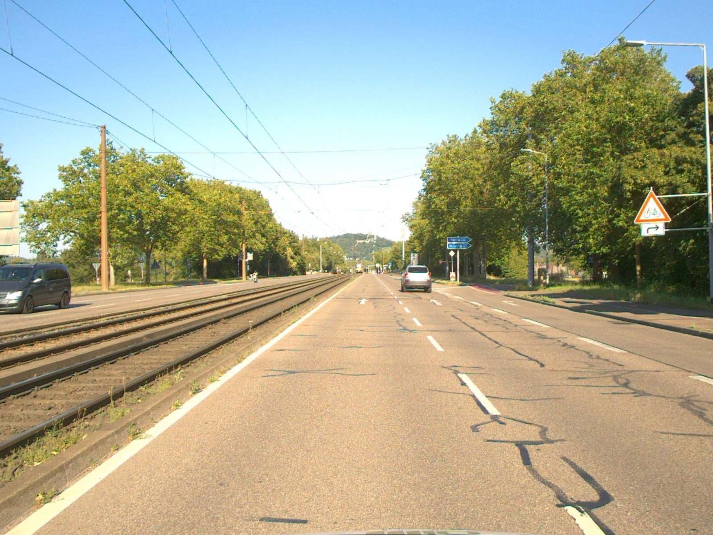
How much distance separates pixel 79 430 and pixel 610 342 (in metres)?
11.1

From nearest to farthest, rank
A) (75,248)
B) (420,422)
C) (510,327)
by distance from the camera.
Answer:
(420,422) → (510,327) → (75,248)

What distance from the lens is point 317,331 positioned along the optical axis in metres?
17.3

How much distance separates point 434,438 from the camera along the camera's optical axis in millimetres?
6501

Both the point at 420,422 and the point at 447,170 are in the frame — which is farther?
the point at 447,170

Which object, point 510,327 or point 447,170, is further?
point 447,170

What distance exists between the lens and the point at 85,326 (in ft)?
70.0

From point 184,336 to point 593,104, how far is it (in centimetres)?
2981

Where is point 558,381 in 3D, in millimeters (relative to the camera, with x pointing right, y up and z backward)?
(2785, -1494, -9825)

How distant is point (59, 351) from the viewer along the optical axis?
1458cm

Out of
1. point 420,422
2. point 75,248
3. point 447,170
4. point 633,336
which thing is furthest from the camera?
point 447,170

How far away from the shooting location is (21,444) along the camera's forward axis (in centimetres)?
652

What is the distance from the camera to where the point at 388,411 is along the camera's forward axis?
779 cm

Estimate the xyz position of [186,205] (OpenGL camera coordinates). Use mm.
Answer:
(-17443, 6040, -74409)

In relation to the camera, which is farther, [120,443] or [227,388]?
[227,388]

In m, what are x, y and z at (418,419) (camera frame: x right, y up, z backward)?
(0.64, -1.49, -7.38)

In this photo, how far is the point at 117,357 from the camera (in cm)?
1338

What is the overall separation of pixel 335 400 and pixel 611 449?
3.36 metres

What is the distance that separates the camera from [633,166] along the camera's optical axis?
2631 cm

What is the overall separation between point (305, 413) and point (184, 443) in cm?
164

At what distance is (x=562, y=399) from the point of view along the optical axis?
8.56 meters

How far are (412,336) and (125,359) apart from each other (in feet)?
20.3

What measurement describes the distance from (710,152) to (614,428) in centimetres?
2088
